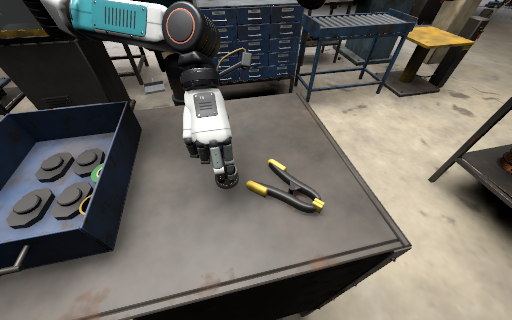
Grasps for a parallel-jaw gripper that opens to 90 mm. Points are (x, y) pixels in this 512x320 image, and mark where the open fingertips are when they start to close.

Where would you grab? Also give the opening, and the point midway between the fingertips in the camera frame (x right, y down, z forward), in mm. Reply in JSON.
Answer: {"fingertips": [[256, 205], [273, 181]], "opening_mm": 70, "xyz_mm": [20, 69, 431]}

